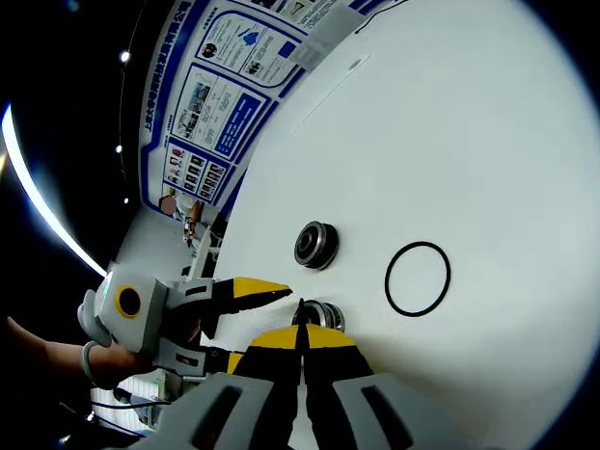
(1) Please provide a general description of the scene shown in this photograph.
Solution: A white work surface holds a thin black ring and two dark, metallic cylindrical parts, one of which is near the tips of the grippers. Two grippers with yellow and black fingers are visible, one at the bottom edge and another at the left beside a person's arm. Blue and white display boards with text and pictures stand in the background.
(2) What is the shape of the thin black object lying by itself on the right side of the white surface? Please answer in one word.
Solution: Ring
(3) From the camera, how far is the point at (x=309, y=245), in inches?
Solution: 6.8 inches
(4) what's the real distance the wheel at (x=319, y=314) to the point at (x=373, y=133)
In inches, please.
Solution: 7.2 inches
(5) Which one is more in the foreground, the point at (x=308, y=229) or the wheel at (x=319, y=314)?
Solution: The wheel at (x=319, y=314)
